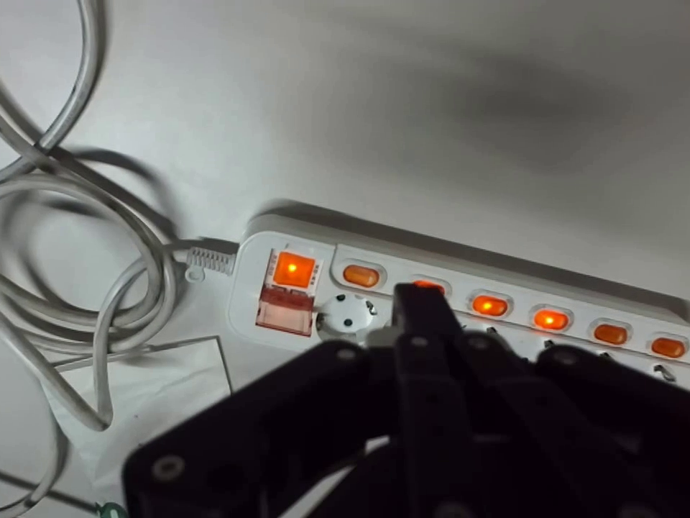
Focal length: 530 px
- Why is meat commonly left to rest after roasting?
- Resting helps the meat retain more of its juices when it is carved.
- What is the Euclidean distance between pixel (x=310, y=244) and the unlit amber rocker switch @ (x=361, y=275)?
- The actual distance between pixel (x=310, y=244) and the unlit amber rocker switch @ (x=361, y=275) is close to 1.5 in.
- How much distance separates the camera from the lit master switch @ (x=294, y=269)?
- The lit master switch @ (x=294, y=269) has a depth from the camera of 12.3 in.
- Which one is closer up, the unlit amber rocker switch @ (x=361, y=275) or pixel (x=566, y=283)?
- In the comparison between the unlit amber rocker switch @ (x=361, y=275) and pixel (x=566, y=283), the closer to the camera is the unlit amber rocker switch @ (x=361, y=275).
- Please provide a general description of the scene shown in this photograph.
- A white power strip with a row of orange switches, some of them glowing, lies on a pale surface. A light-coloured cable is loosely coiled beside it, near a piece of white, paper-like material. The dark gripper extends over the lower part of the view and covers some of the strip.
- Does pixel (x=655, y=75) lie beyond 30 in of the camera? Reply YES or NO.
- NO.
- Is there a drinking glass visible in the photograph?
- No, there is not.
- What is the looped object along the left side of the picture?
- A coiled, light-coloured cable.
